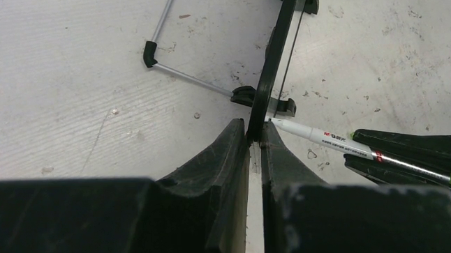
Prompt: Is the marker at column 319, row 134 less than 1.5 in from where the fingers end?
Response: Nope

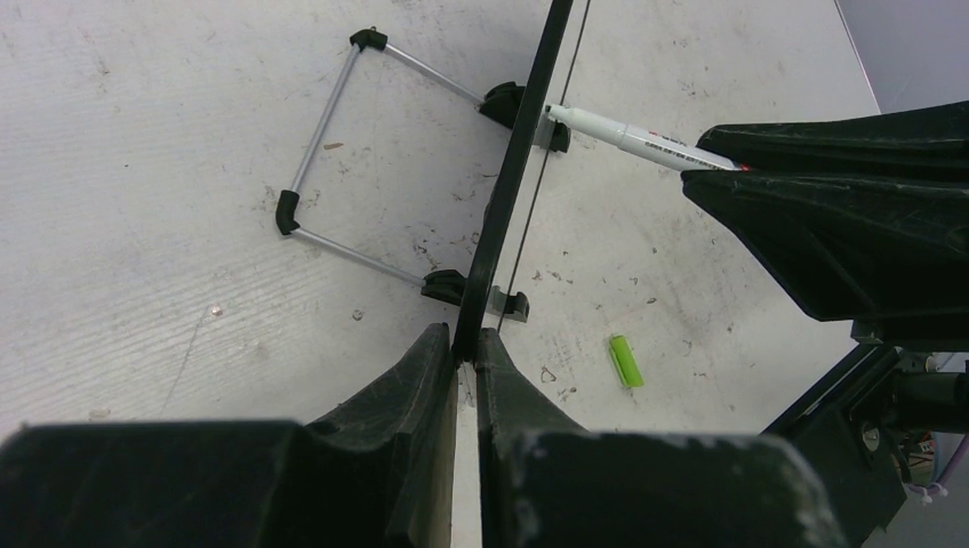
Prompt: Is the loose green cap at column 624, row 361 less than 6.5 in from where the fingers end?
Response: Nope

